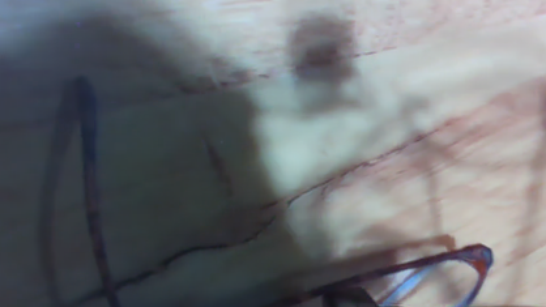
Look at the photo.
**Checking: how far is pixel (250,273) from my camera right now? Use a full sentence.**
The picture puts pixel (250,273) at a depth of 8.4 inches.

**Depth estimate for pixel (297,280), please. Use a full sentence.**
From the look of it, pixel (297,280) is 8.8 inches from the camera.

**Which is the more faraway one, pixel (254,186) or pixel (25,226)? Use a full sentence.**
Checking pixel (254,186) against pixel (25,226), the farther from the camera turns out to be pixel (254,186).

**what depth is pixel (124,229) at
Use a full sentence.**
From the viewpoint of this photo, pixel (124,229) is 7.5 inches away.

**At what distance from the camera does pixel (260,63) appear? Use a full sentence.**
Measured from the camera, pixel (260,63) is 7.8 inches away.

**quick q: pixel (305,73) under 3.7 inches from the cam?**
No.

**Between pixel (305,73) and pixel (254,186), what's the distance? Use a full sentence.**
As the crow flies, pixel (305,73) to pixel (254,186) is 1.7 inches.

